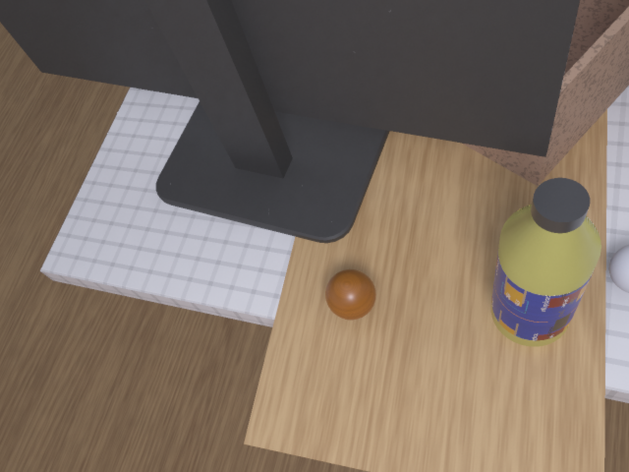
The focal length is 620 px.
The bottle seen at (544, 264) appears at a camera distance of 38.8 centimeters.
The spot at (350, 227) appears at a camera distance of 57.6 centimeters.
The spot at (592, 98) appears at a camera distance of 53.3 centimeters.
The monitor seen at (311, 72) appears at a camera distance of 49.3 centimeters.
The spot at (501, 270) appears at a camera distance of 42.8 centimeters.
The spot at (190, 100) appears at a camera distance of 70.5 centimeters.
